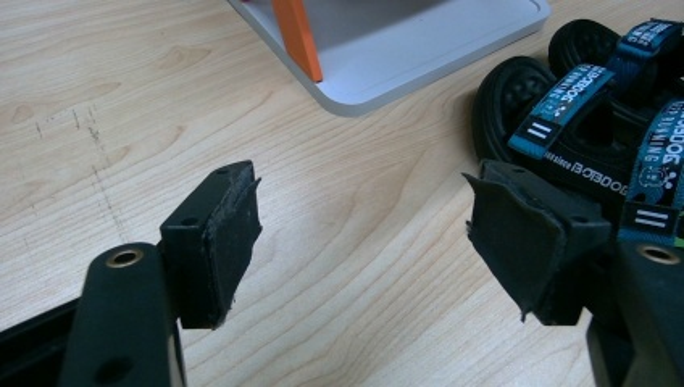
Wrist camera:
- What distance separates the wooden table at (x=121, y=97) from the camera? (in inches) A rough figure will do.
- 9 inches
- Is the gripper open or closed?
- The gripper is open, with nothing between its fingers.
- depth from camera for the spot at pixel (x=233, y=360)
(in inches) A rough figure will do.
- 6 inches
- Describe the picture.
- A gripper's two black fingers reach over a light wood-grain surface, with black and teal sandals on the right and a grey base with an orange upright piece at the top.
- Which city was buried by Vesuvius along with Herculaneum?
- Pompeii was buried by the eruption of Vesuvius in AD 79.
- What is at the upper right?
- Black sandals with teal straps
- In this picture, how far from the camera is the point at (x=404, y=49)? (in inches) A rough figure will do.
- 11 inches
